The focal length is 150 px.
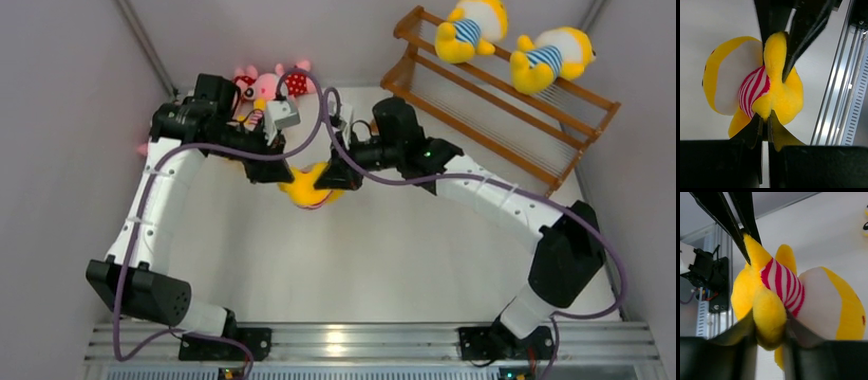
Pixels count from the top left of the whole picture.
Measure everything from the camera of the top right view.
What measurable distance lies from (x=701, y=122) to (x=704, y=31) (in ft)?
0.774

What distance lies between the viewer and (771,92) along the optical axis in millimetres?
138

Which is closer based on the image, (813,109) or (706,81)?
(706,81)

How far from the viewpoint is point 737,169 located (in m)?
0.033

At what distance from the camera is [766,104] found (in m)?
0.134

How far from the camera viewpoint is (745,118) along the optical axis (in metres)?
0.178

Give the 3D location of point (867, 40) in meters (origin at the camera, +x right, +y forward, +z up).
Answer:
(0.298, 0.504, 0.170)

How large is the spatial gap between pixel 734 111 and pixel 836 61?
38.6 centimetres

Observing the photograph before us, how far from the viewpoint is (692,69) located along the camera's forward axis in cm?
37.7

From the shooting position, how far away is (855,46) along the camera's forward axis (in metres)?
0.497

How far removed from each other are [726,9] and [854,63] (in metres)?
0.411

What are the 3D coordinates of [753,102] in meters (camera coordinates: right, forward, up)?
(-0.019, 0.143, -0.008)

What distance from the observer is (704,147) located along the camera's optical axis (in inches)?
1.29

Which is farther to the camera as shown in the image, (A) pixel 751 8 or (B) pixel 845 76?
(B) pixel 845 76

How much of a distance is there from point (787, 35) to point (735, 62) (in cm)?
8.0

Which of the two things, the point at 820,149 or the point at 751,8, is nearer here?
the point at 820,149

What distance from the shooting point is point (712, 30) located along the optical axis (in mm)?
392
